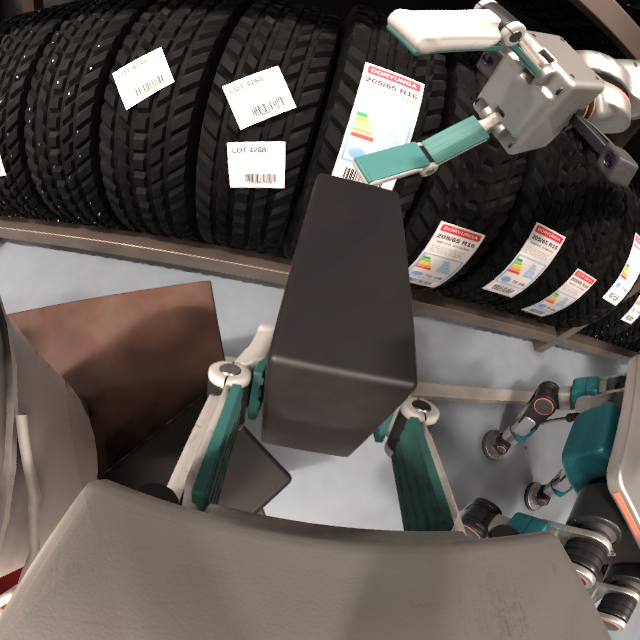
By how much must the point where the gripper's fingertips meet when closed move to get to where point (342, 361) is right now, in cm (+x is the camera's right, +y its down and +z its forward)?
(0.6, -1.3, -6.9)

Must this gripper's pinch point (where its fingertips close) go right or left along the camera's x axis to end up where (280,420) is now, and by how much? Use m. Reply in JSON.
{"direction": "left", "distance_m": 0.018}

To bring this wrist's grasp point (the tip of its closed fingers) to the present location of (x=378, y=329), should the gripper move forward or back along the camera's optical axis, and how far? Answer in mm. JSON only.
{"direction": "back", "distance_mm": 58}

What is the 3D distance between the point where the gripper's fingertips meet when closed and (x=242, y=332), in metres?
0.687

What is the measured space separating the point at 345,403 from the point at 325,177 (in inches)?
4.99

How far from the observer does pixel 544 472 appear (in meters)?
0.862

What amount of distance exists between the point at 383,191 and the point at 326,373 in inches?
4.90

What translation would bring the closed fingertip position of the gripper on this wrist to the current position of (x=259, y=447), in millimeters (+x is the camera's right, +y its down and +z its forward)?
(-58, 94, 120)

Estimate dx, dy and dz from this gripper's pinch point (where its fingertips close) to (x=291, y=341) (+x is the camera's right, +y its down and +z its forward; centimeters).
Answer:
(-1.0, -1.9, -6.7)

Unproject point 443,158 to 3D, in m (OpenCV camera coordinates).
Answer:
(0.100, -0.130, 0.230)

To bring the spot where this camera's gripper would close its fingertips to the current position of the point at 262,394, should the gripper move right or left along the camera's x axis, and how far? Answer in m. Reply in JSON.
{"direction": "left", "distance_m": 0.026}

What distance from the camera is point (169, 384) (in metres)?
0.323

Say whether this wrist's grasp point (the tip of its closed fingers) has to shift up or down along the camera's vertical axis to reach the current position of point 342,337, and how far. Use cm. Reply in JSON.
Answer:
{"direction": "up", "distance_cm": 2.0}

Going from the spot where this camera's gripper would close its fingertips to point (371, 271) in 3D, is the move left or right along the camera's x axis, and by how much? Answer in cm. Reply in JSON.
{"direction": "right", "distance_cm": 2.0}

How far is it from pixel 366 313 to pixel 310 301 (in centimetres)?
2.0

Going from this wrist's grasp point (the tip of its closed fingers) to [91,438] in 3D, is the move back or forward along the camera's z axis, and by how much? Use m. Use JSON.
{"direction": "forward", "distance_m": 0.034}

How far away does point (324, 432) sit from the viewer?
14.0cm

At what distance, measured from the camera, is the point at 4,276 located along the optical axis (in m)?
0.677

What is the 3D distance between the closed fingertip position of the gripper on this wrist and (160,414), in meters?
0.228

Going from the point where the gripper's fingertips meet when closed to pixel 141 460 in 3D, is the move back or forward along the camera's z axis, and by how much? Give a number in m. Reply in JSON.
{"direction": "forward", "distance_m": 0.081}
